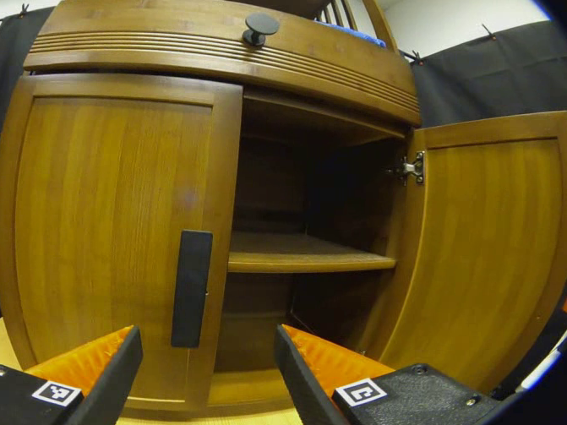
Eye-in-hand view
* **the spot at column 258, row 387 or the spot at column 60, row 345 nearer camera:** The spot at column 60, row 345.
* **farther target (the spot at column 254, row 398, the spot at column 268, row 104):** The spot at column 254, row 398.
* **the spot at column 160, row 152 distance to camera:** 24.3 cm.
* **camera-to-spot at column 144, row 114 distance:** 23.0 cm.
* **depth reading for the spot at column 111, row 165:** 22.2 cm.
